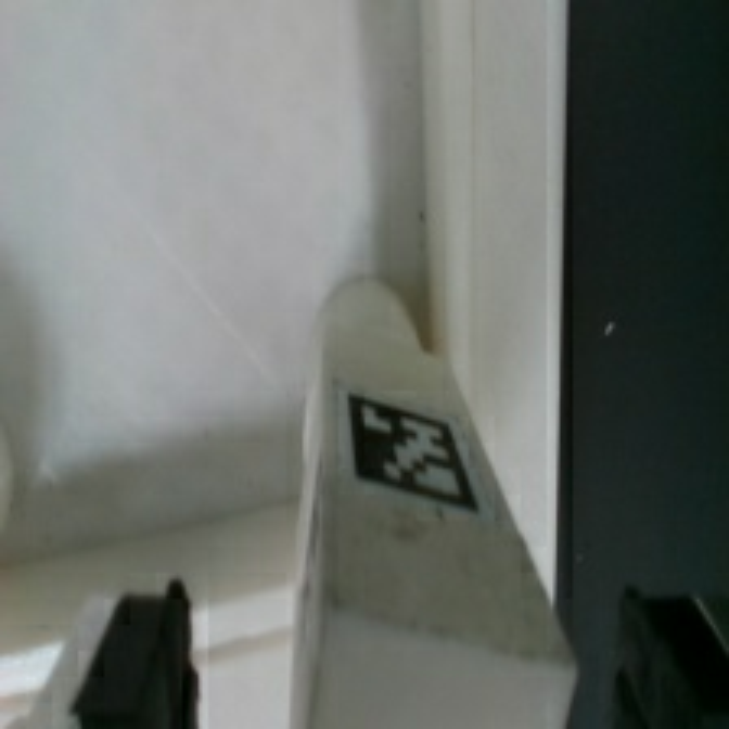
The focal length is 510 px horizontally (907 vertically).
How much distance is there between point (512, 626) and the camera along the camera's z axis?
6.5cm

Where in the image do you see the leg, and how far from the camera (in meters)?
(411, 489), 0.081 meters

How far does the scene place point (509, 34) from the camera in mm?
108

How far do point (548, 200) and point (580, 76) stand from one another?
0.123 ft

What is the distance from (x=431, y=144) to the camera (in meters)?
0.127

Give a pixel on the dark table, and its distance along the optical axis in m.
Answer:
[652,261], 0.152 m

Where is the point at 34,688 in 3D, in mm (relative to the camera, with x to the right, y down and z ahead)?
(-85, 47, 131)

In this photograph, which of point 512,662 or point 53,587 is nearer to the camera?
point 512,662

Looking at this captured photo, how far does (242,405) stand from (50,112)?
0.062 metres

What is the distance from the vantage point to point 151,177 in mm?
130

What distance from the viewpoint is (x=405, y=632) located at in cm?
6.1

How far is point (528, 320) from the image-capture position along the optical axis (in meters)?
0.120

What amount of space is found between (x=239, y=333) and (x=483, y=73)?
0.242 ft

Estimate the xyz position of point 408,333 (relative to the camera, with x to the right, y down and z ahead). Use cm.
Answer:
(1.0, -0.4, 13.5)

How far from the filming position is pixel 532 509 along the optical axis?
13.0 centimetres

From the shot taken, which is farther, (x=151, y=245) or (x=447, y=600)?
(x=151, y=245)

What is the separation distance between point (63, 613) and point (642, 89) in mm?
175

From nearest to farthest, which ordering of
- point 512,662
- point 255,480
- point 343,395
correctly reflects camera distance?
point 512,662 → point 343,395 → point 255,480

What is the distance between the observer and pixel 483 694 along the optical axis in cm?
6.2
